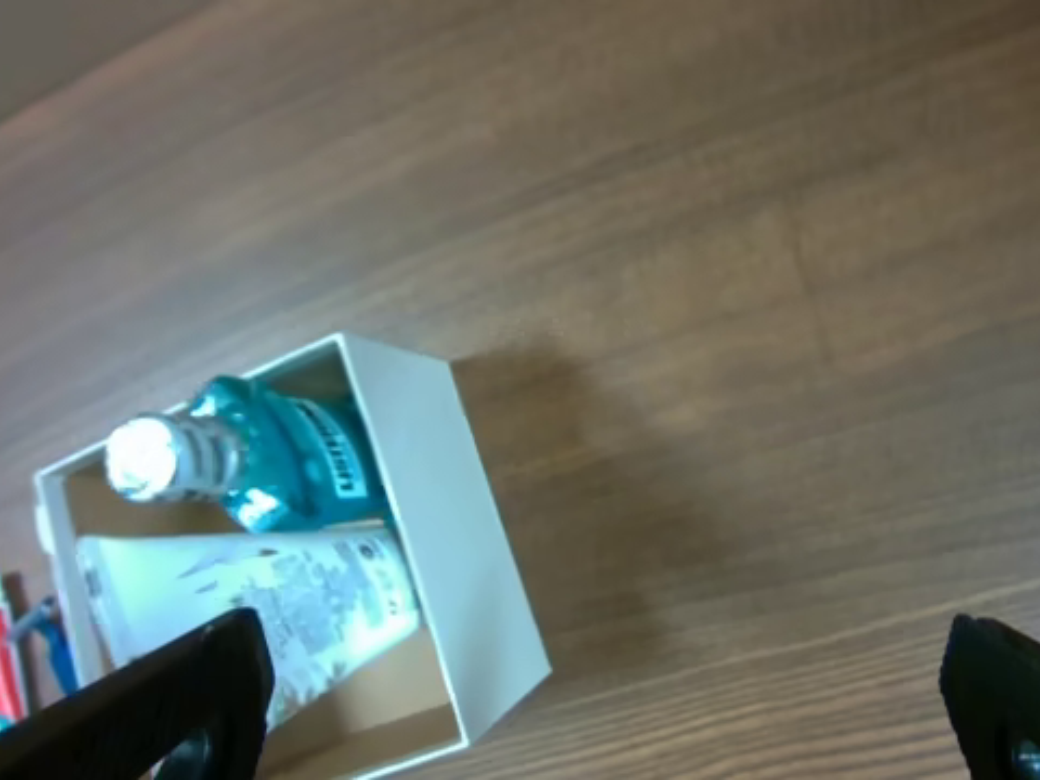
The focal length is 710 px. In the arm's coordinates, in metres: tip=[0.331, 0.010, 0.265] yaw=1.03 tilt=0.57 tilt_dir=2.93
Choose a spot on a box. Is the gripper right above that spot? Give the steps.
Box: pixel (421, 703)
Where the gripper would land: (734, 513)
Offset right in the picture ≈ -0.176 m
Offset up in the picture ≈ -0.109 m
Picture right, in the arm's axes = (cos(yaw), sin(yaw)) = (cos(1.03), sin(1.03)) = (0.515, 0.857)
Picture up, in the arm's axes = (-sin(yaw), cos(yaw)) = (-0.857, 0.515)
Move = offset right × picture right + offset up × picture up = -0.176 × (0.515, 0.857) + (-0.109) × (-0.857, 0.515) = (0.003, -0.207) m
Goal = tip + move = (0.331, 0.010) + (0.003, -0.207) = (0.334, -0.197) m
Distance to move = √(0.003² + (-0.207)²) = 0.207 m
Lined up (within 0.02 m)? 0.207 ≥ 0.02, so no
